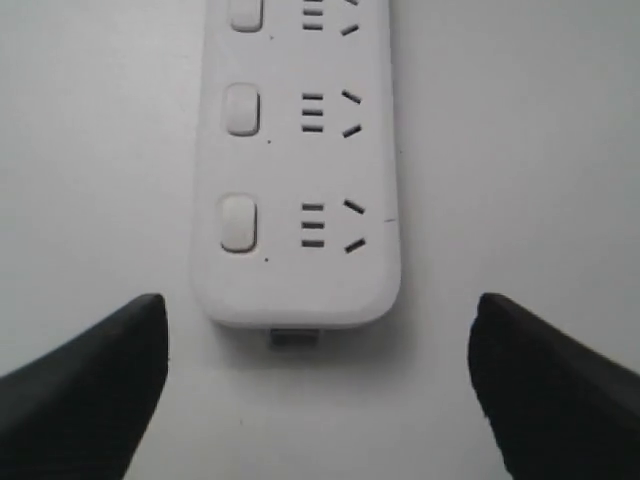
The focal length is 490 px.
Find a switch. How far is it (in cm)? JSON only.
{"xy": [239, 223], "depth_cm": 16.8}
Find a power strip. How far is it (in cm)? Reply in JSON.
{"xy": [300, 200], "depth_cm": 17.2}
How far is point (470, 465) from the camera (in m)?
0.177
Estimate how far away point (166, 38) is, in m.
0.218
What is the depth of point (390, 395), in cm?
18.1
